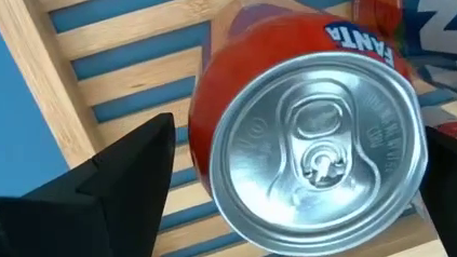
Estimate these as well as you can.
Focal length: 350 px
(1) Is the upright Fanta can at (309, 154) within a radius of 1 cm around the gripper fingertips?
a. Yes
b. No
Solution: b. No
